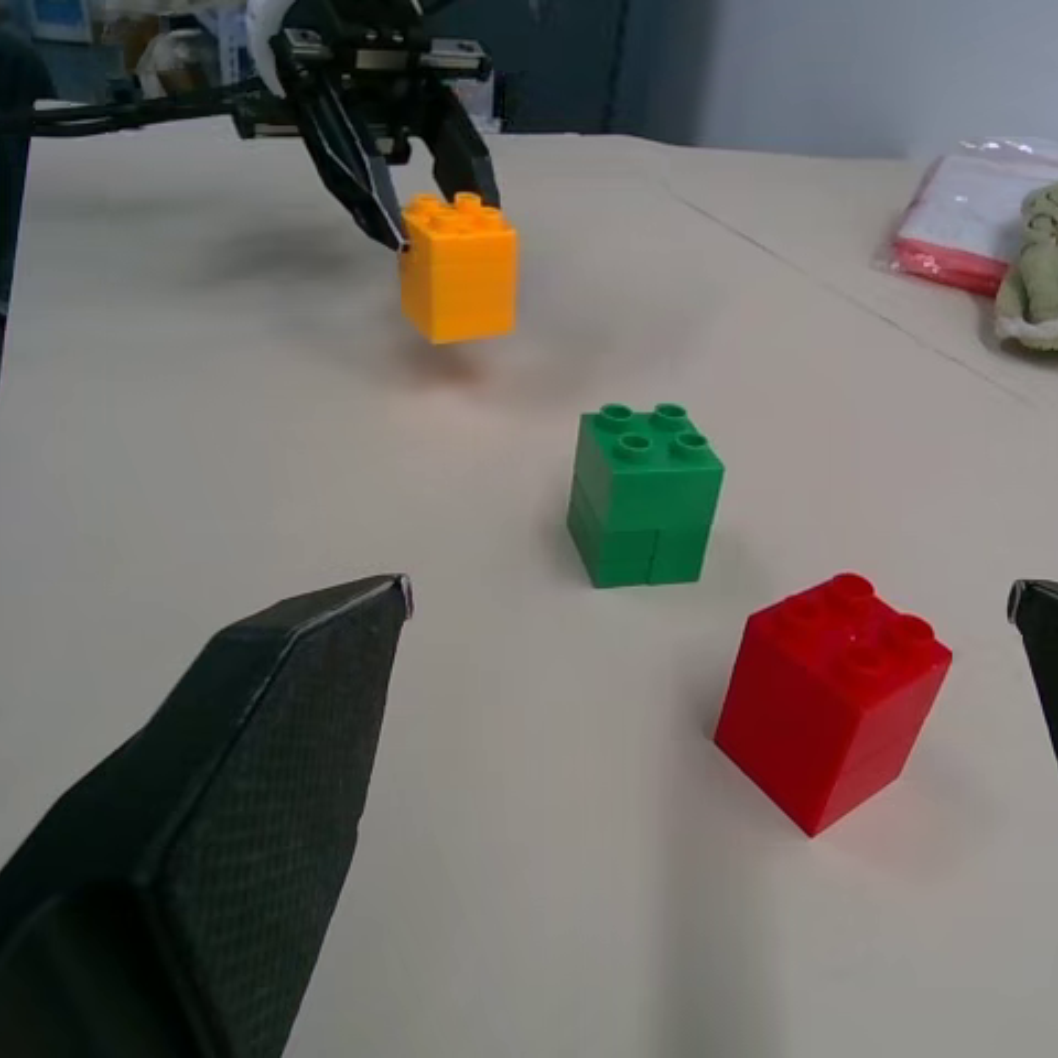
What's the 3D distance the red cube seen at 838,673 to the orange-yellow cube seen at 461,258 (m)? Just the number. 0.191
Width across the red cube seen at 838,673, please. Give it in m. Just the number. 0.048
i need the depth for the orange-yellow cube seen at 461,258
Give it in m. Just the number. 0.282
What does the orange-yellow cube seen at 461,258 measure across (m)? Just the number. 0.040
